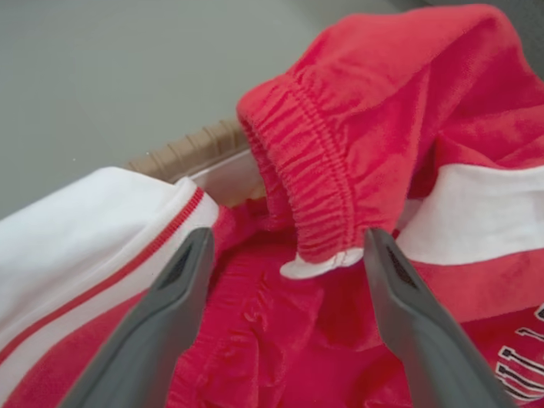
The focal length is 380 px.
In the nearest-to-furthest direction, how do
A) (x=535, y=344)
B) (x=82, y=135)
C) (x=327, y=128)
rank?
1. (x=327, y=128)
2. (x=535, y=344)
3. (x=82, y=135)

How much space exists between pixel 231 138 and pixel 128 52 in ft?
0.731

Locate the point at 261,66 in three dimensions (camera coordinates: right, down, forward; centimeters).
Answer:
(-0.8, -11.2, 31.2)

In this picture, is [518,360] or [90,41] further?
[90,41]

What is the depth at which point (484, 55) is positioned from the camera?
0.390 feet

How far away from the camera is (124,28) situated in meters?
0.303

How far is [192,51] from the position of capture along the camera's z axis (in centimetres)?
30.5

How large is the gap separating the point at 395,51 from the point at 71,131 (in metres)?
0.222

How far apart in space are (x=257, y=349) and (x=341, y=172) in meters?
0.078

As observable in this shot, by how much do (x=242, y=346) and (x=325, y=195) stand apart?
72mm

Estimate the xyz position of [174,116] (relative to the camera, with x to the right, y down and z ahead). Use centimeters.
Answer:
(-7.0, -6.3, 27.2)

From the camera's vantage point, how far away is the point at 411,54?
10.9 cm

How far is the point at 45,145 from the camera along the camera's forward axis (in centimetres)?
24.3

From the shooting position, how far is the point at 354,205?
11.0cm

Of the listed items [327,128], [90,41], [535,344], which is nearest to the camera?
[327,128]

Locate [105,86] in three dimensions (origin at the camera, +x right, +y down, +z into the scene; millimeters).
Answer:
(-121, -85, 274)

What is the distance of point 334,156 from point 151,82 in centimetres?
22.0

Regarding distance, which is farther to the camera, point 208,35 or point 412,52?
point 208,35

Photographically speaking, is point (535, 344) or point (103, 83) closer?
point (535, 344)

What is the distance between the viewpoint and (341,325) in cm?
15.4

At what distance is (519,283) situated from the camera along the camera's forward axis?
0.123 metres

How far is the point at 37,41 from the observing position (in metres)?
0.281

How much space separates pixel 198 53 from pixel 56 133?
0.126 m
